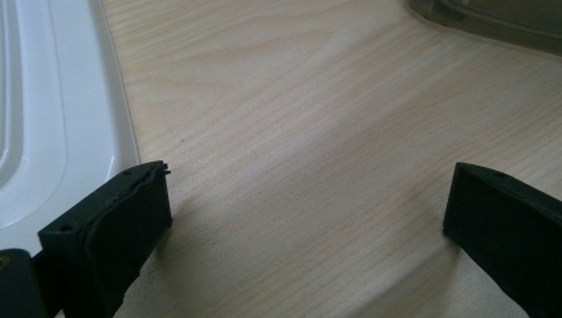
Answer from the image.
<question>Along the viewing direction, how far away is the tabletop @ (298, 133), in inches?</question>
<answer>Around 4.5 in</answer>
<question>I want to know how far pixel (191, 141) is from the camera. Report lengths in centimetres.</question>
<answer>Around 11.3 cm</answer>
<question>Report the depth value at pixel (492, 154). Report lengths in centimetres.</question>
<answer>Around 11.0 cm</answer>
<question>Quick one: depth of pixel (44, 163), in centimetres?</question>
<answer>Around 10.9 cm</answer>
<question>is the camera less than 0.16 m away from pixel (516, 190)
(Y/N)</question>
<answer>Y</answer>
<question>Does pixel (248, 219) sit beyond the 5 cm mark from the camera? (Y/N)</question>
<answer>Y</answer>
